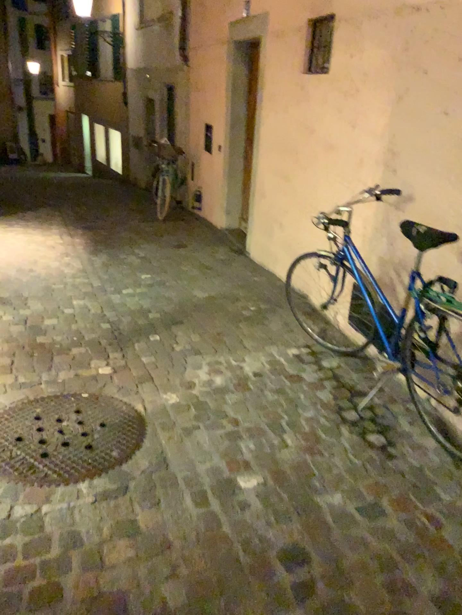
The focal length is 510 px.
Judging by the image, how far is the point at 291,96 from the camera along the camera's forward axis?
4.26 m

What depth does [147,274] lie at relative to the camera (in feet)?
15.0

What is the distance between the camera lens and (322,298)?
3432mm

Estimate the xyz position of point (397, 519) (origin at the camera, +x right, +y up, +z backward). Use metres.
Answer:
(0.59, -0.78, -1.83)

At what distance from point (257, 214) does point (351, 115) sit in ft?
5.86

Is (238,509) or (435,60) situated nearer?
(238,509)

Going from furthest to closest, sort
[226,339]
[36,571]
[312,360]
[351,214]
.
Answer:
[226,339] > [312,360] > [351,214] > [36,571]

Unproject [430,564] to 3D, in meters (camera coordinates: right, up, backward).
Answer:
(0.64, -0.84, -1.63)

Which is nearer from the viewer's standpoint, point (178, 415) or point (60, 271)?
point (178, 415)

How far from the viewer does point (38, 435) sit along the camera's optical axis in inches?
87.5

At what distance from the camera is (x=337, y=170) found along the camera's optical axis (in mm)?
3504

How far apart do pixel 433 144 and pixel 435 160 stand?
9cm

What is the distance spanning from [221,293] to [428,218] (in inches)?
77.6

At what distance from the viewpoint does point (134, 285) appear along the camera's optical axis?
4258 millimetres

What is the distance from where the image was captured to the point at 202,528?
173cm

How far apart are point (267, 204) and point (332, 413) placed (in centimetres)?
270

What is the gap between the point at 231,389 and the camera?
2691 millimetres

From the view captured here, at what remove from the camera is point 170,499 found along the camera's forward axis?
6.08ft

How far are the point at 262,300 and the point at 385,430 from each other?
6.01 feet

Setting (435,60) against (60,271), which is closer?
(435,60)

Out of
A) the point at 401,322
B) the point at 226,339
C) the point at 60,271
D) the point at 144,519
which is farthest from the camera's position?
the point at 60,271

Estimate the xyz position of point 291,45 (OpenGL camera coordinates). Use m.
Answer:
(0.49, 2.07, -4.14)

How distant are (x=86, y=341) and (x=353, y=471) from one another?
72.0 inches
